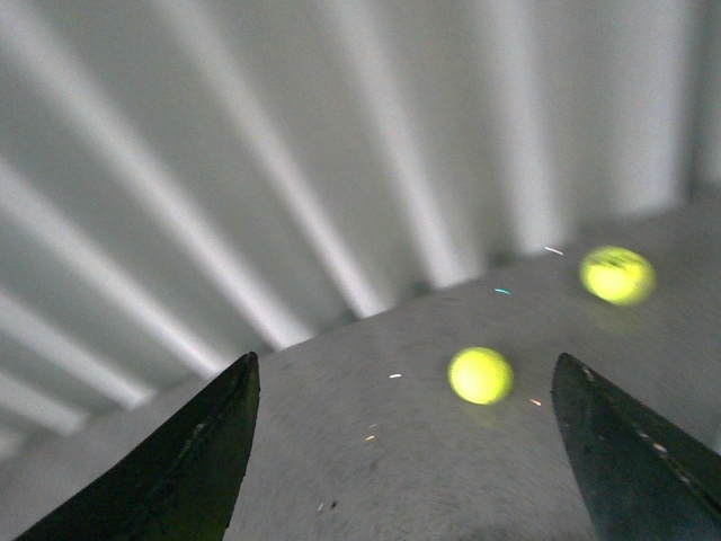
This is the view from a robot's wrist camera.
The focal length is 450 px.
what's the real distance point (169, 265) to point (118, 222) 8.0 cm or so.
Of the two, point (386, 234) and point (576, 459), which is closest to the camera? Point (576, 459) is in front.
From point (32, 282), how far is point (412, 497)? About 51.8 cm.
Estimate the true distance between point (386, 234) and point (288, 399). Estimated: 28.5 cm.
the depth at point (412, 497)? Depth: 49.5 cm.
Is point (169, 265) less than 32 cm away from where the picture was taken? no
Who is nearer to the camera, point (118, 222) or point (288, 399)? Point (118, 222) is nearer.
